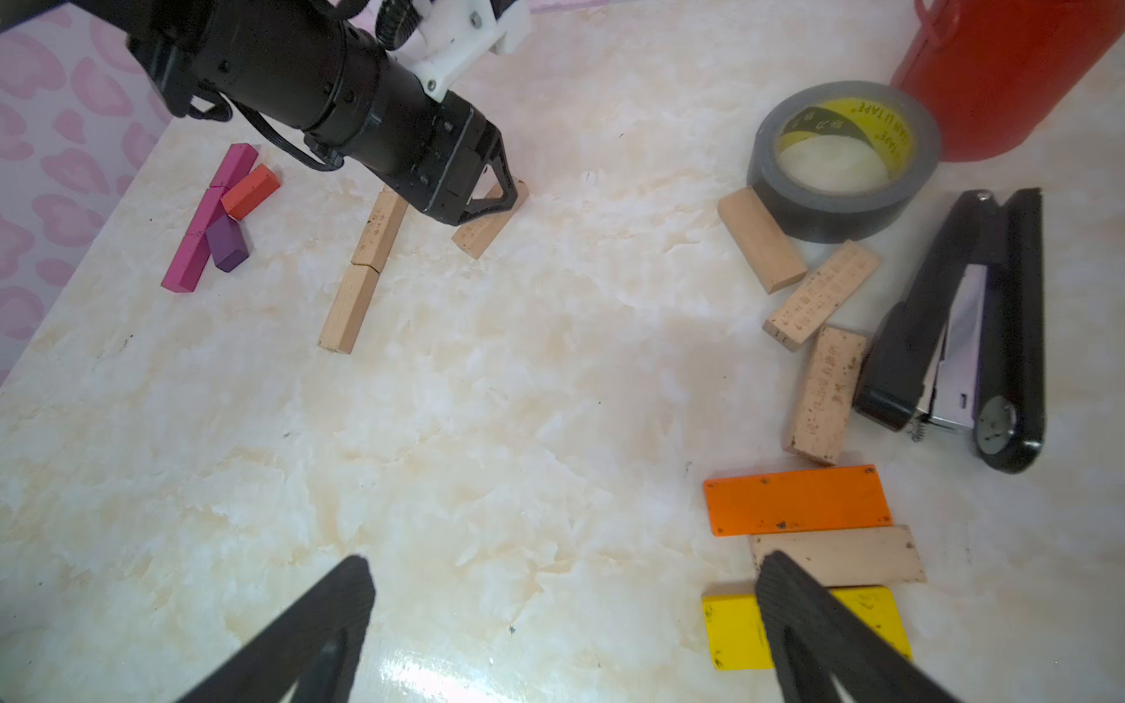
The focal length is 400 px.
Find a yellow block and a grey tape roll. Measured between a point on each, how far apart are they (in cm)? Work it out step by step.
Yellow block: pixel (736, 628), depth ≈ 20.4 cm
Grey tape roll: pixel (814, 215), depth ≈ 26.0 cm
Offset across the image ≈ 23.0 cm
Depth offset = 26.0 − 20.4 = 5.6 cm
Total distance = √(offset across the image² + depth offset²) = √(23.0² + 5.6²) = 23.7 cm
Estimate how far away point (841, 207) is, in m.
0.251
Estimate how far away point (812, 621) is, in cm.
7.5
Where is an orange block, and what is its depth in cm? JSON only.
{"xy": [818, 499], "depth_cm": 21.5}
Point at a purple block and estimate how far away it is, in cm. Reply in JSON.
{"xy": [224, 232], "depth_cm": 42.4}
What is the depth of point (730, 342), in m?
0.270
